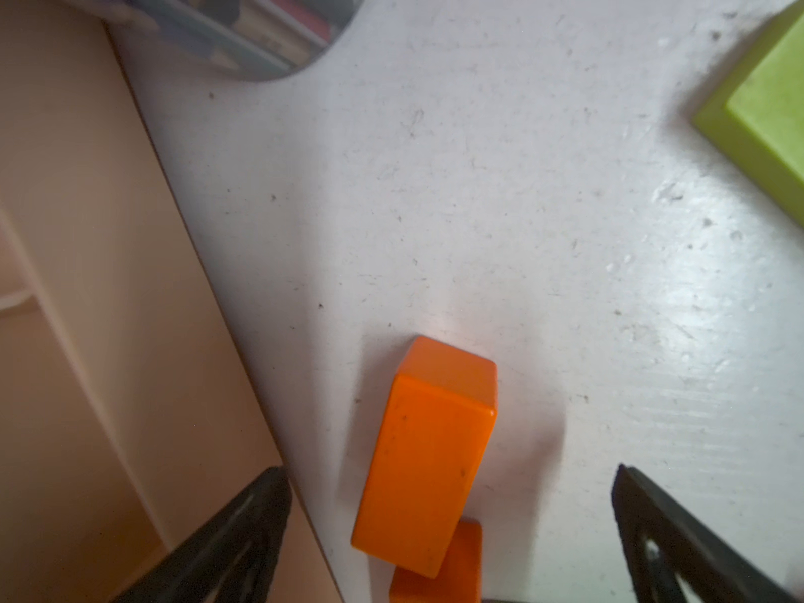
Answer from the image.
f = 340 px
What is the fingertip distance to the orange block in cm? Answer in a sentence.
The distance from the fingertips to the orange block is 1.1 cm.

